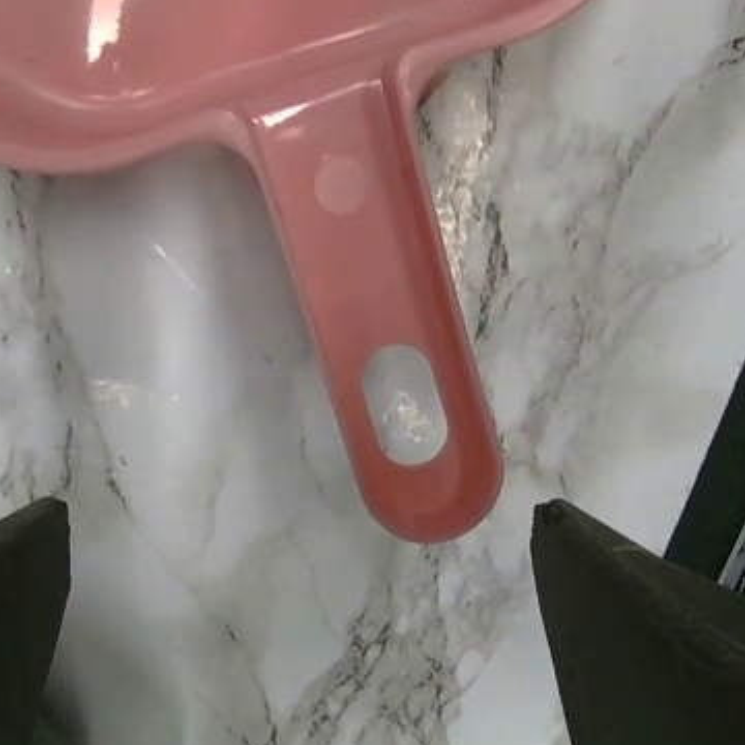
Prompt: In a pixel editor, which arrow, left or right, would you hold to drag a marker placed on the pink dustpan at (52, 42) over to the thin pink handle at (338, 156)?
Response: right

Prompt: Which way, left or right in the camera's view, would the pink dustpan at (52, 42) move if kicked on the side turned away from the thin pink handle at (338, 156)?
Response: right

